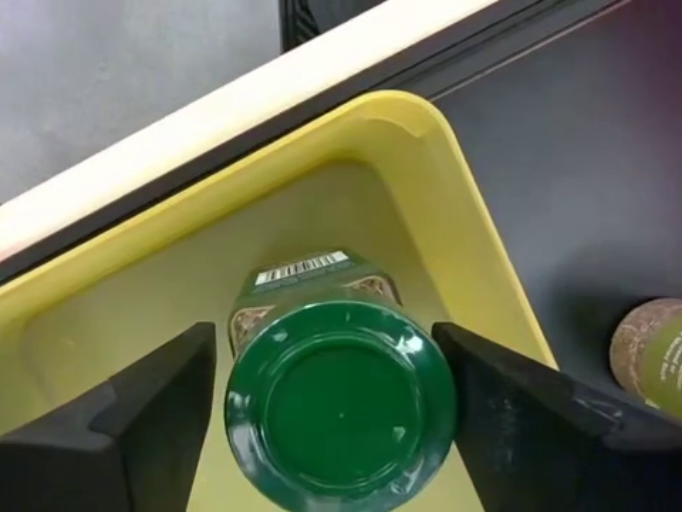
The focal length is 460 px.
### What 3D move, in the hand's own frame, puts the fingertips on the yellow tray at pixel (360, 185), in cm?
right: 1.9 centimetres, up: 2.1 centimetres and forward: 8.2 centimetres

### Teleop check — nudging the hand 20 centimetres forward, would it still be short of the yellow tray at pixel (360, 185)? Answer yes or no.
no

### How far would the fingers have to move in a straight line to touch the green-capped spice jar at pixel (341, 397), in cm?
approx. 2.9 centimetres

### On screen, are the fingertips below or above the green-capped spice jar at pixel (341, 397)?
above

